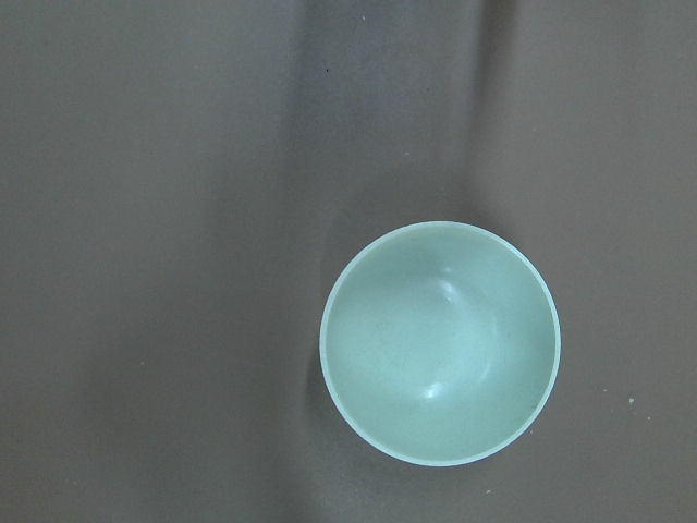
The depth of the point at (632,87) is 35 cm.
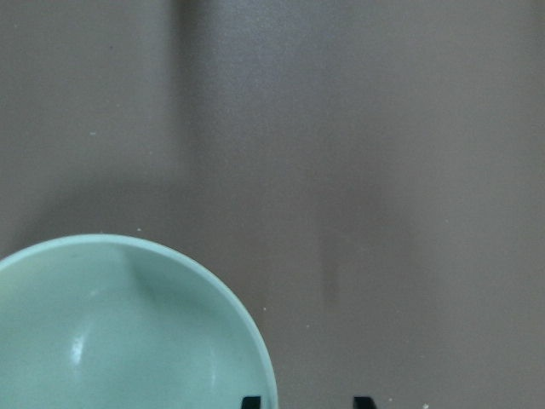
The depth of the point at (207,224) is 21 cm.
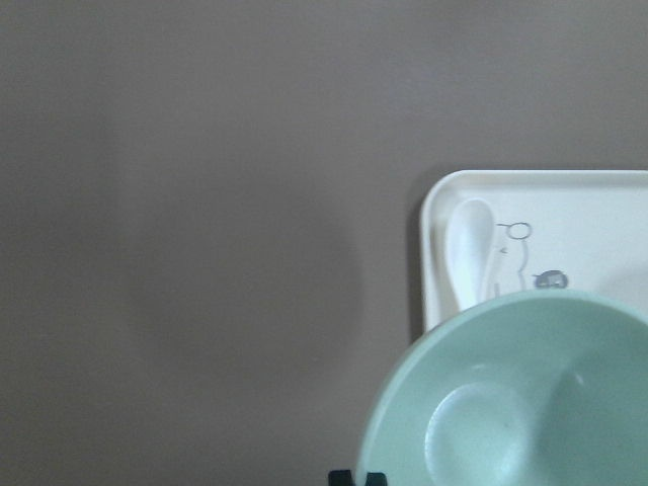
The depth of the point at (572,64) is 37 cm.
